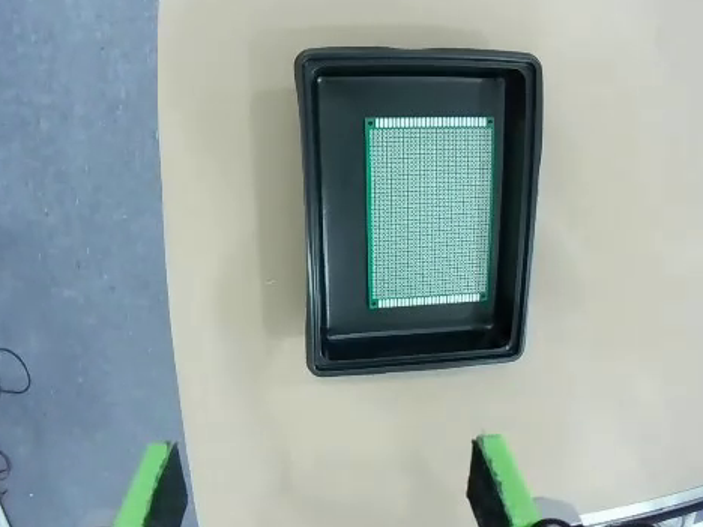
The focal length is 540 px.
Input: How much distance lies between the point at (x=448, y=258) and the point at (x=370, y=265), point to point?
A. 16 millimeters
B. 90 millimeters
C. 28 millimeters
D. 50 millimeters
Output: D.
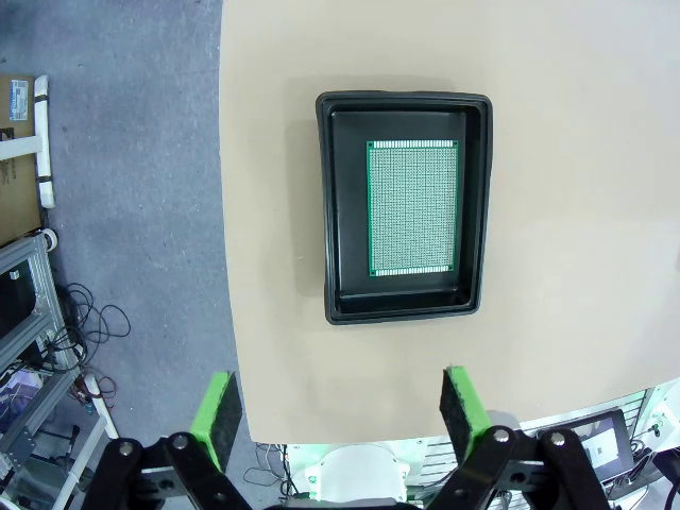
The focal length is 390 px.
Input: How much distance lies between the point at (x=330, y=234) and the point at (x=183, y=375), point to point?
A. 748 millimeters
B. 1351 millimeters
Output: B.
